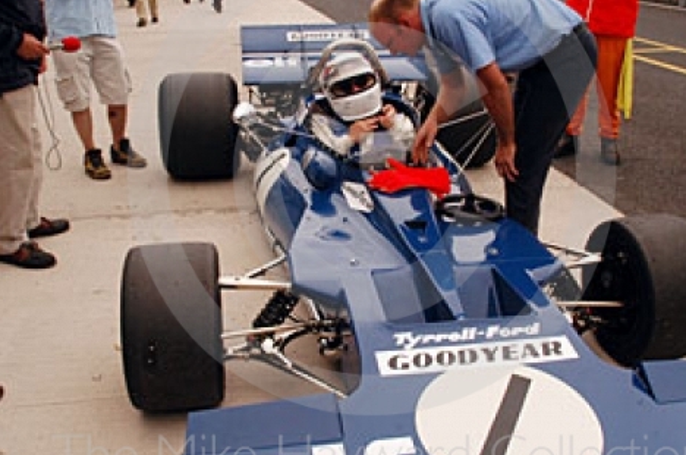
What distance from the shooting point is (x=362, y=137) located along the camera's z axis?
350 centimetres

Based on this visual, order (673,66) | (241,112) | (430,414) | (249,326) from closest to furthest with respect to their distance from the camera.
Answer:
(430,414) → (249,326) → (241,112) → (673,66)

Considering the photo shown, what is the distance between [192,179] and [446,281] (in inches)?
124

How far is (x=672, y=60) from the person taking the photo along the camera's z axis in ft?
32.8

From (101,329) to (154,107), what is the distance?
15.7ft

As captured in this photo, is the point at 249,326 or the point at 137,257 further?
the point at 249,326

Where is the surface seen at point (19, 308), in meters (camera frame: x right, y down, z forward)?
(-1.52, 0.38, 3.81)

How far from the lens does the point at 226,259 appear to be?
430 cm

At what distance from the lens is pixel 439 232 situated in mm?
3012

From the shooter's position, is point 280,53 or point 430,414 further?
point 280,53

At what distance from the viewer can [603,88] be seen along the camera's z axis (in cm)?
577

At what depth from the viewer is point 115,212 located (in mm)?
5030

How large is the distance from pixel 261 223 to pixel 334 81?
1.23m

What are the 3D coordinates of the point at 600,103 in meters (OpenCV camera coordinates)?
(1.99, -0.96, 6.02)

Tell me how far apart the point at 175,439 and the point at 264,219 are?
1497mm

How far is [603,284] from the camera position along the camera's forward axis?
3.09m

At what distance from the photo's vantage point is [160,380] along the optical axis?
2730mm

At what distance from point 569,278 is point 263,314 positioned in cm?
128

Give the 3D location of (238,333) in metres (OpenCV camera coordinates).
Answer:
(-0.37, 0.37, 2.81)

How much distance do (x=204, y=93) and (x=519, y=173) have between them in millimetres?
2465

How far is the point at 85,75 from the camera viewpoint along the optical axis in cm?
539

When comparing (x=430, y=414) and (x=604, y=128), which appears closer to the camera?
(x=430, y=414)

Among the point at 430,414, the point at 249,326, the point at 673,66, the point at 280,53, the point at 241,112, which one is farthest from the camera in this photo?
the point at 673,66
